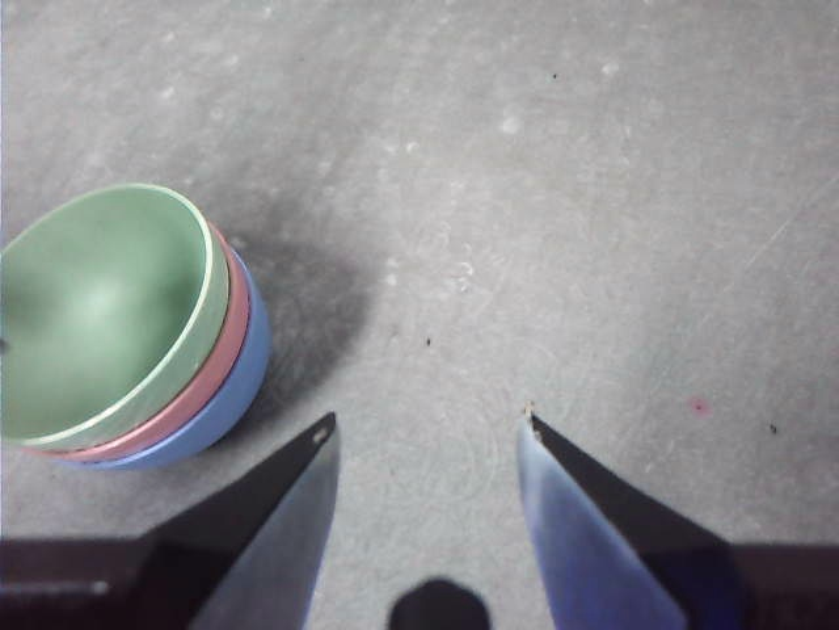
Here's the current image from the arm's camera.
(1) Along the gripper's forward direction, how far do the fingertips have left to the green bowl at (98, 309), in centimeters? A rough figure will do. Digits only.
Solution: 24
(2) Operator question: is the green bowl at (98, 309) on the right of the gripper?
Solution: no
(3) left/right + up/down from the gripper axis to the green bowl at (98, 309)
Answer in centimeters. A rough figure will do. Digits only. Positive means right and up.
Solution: -21, -6
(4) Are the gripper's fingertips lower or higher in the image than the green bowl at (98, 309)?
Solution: lower
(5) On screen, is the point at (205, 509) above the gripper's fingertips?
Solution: no
